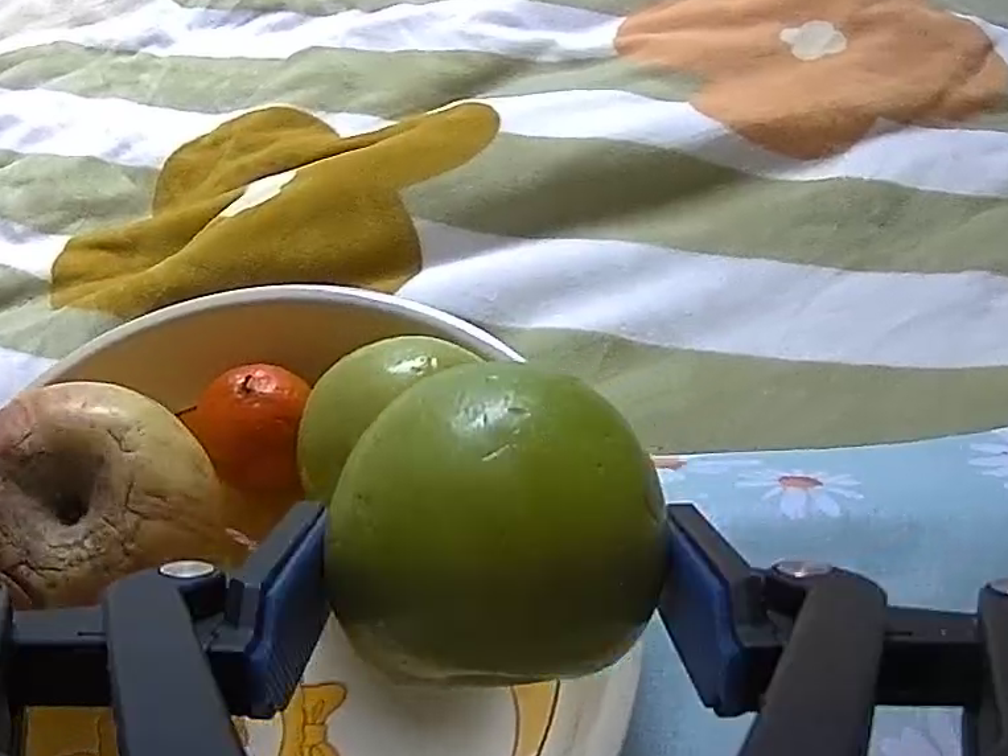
[request] Width across the large green fruit @ column 501, row 513, please. Answer in a sentence.
[reply] My estimate is 1.7 in.
[request] Let me know the depth of the large green fruit @ column 501, row 513. Tell me briefly.
[reply] Around 4.5 in.
